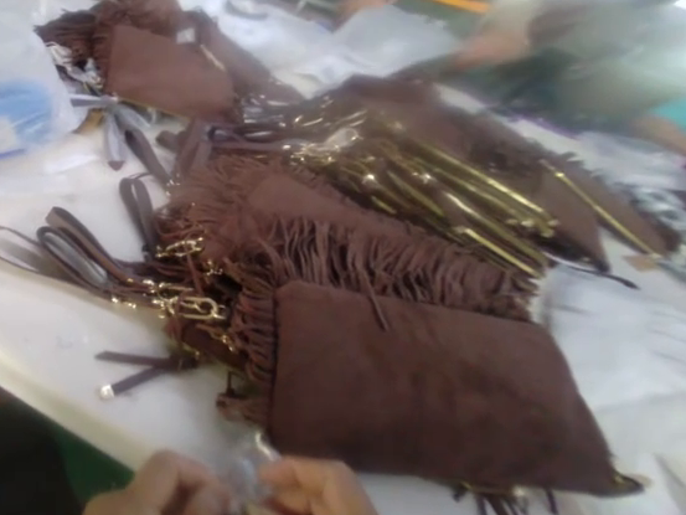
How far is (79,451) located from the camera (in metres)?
0.46

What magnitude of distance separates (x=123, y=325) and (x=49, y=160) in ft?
0.96

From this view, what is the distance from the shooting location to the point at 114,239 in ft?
1.26

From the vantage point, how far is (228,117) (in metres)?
0.64

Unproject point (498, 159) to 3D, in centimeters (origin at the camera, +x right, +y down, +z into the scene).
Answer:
(30.3, -28.3, 102.9)

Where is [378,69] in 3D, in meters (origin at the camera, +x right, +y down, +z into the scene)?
(0.126, -0.738, 1.242)

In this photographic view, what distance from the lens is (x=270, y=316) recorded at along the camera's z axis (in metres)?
0.34

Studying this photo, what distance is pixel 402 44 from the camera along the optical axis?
1324 mm

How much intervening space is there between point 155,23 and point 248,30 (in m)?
0.39

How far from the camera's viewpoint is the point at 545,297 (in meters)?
0.80

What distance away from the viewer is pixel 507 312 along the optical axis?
505 mm

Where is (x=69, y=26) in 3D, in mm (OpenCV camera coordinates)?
(-371, -465, 427)

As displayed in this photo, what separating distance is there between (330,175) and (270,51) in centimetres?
63.2

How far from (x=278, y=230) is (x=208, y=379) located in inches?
7.32

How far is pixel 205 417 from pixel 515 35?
6.190 feet

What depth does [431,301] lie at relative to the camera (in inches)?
17.41

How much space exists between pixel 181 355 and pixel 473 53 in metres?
1.65

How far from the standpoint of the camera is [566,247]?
97.3cm
